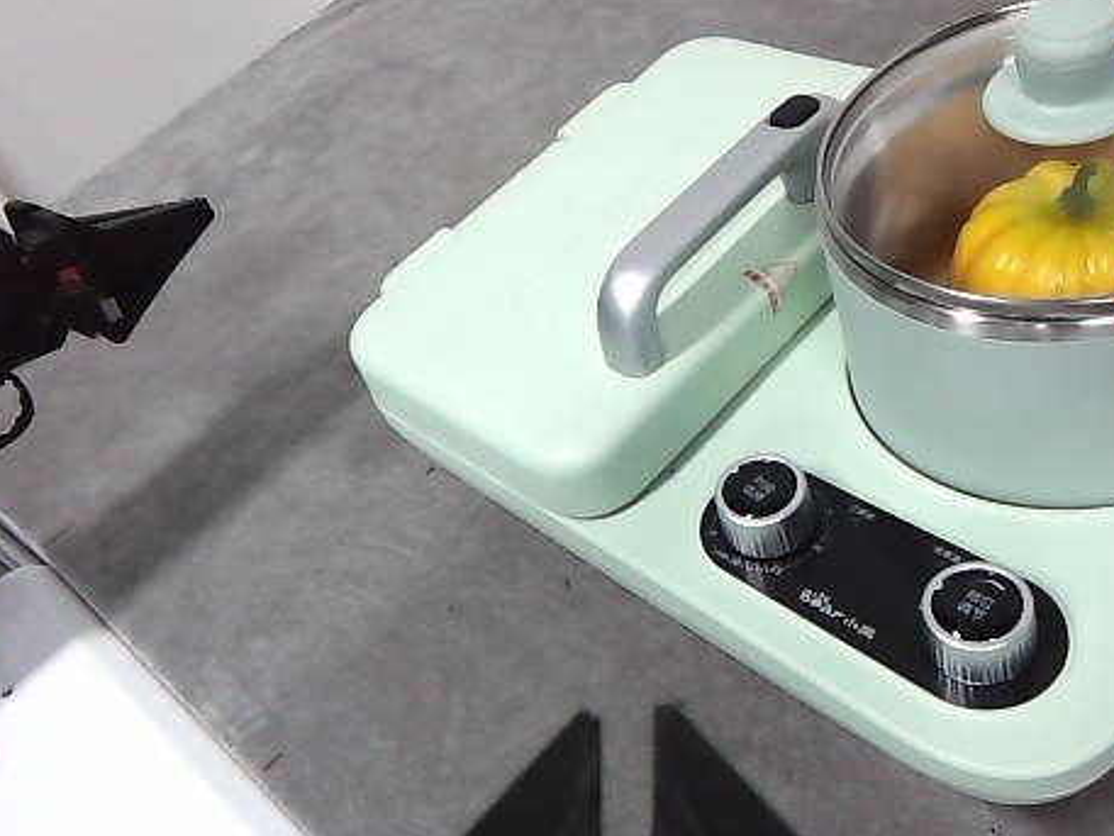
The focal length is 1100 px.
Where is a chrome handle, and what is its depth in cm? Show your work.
Position in the image: (783, 145)
Opposite edges: (603, 350), (829, 101)
Size in the image = √((829 − 603)² + (350 − 101)²) = 336 px
Actual size ≈ 13.2 cm
Depth = focal length × actual size / size in the image = 1100 × 13.2 / 336 = 43.2 cm
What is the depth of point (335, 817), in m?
0.437
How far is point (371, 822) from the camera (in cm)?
43.2
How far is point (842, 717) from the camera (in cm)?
36.0
